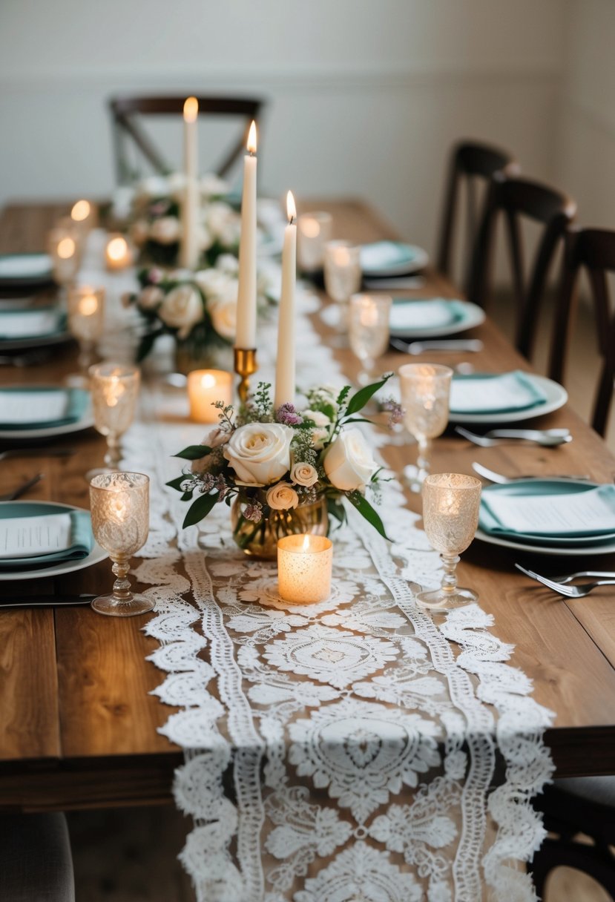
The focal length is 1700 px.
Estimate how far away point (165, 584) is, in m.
1.911
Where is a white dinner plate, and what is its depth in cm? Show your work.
Location: (519, 416)
Edges: (449, 421), (566, 392)
Size in the image = sqrt((566 - 449)^2 + (421 - 392)^2) = 121 px
Real size: about 17.1 cm
Distance from the camera = focal length * real size / size in the image = 1700 * 17.1 / 121 = 240.2 cm
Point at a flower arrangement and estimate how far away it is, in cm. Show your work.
Location: (284, 458)
Edges: (167, 484), (365, 442)
Size in the image = sqrt((365 - 167)^2 + (484 - 442)^2) = 202 px
Real size: about 22.4 cm
Distance from the camera = focal length * real size / size in the image = 1700 * 22.4 / 202 = 188.5 cm
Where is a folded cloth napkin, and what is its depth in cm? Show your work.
Location: (494, 393)
Edges: (451, 394), (543, 392)
Size in the image = sqrt((543 - 451)^2 + (394 - 392)^2) = 92 px
Real size: about 13.3 cm
Distance from the camera = focal length * real size / size in the image = 1700 * 13.3 / 92 = 245.8 cm
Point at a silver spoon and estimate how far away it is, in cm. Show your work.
Location: (517, 437)
Edges: (455, 430), (572, 438)
Size in the image = sqrt((572 - 455)^2 + (438 - 430)^2) = 117 px
Real size: about 16.1 cm
Distance from the camera = focal length * real size / size in the image = 1700 * 16.1 / 117 = 233.9 cm
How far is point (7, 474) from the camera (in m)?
2.198
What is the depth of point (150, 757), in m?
1.626
